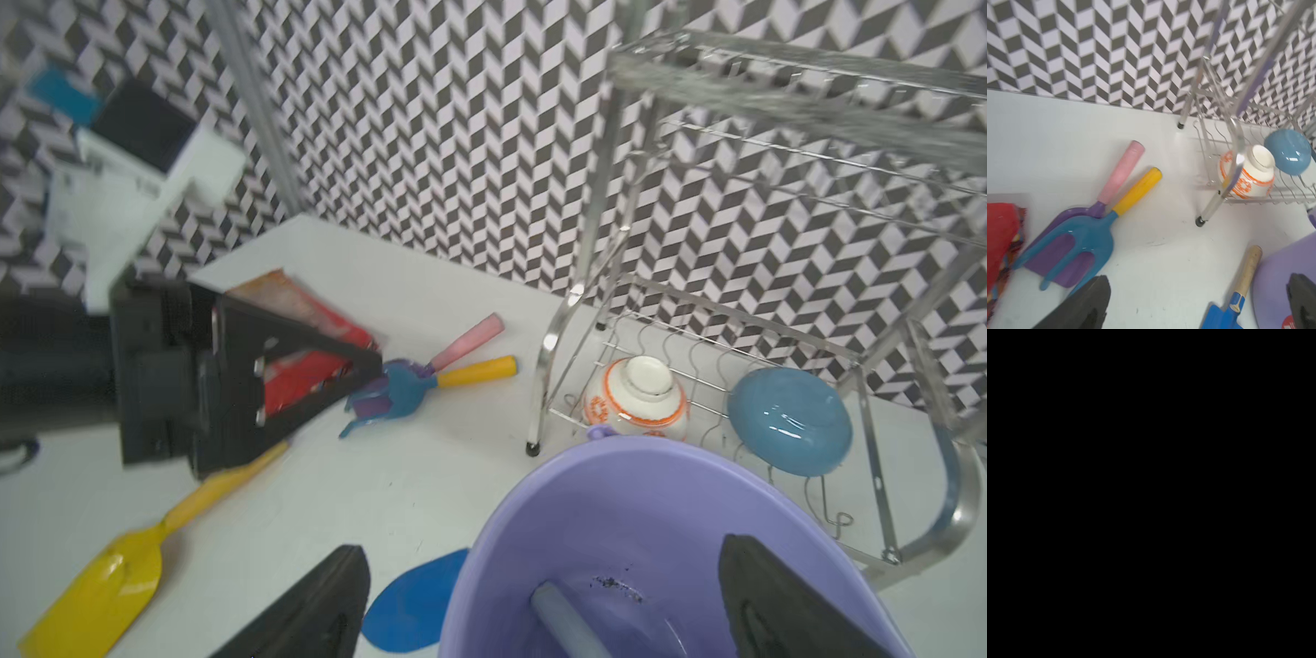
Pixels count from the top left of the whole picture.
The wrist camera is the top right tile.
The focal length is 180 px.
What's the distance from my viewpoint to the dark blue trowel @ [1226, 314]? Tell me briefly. Around 23.6 cm.
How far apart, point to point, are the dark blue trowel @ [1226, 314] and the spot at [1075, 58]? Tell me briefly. roughly 47.4 cm
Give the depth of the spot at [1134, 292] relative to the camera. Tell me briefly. Somewhere near 24.3 cm.
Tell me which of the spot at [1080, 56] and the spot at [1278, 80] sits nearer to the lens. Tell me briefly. Looks like the spot at [1080, 56].
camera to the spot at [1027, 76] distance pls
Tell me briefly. 39.9 cm or so.
